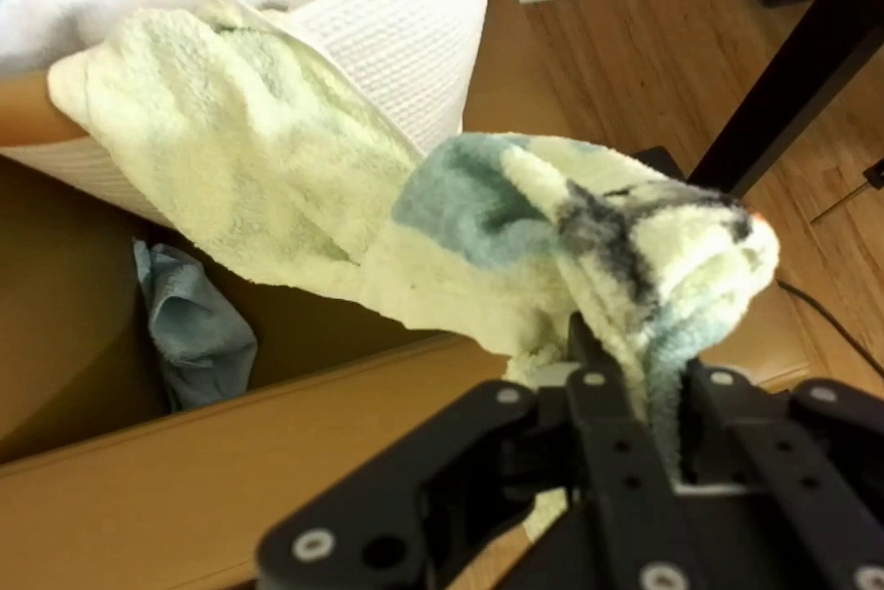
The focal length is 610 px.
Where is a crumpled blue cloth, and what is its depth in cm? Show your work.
Position in the image: (199, 327)
Endpoints: (147, 330), (233, 305)
Span in pixels = sqrt((233 - 147)**2 + (330 - 305)**2) = 90 px
Real span ~ 9.0 cm
Depth = focal length * real span / span in pixels = 610 * 9.0 / 90 = 61.0 cm
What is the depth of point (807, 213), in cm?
134.6
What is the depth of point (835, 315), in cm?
127.2
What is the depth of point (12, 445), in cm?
37.6
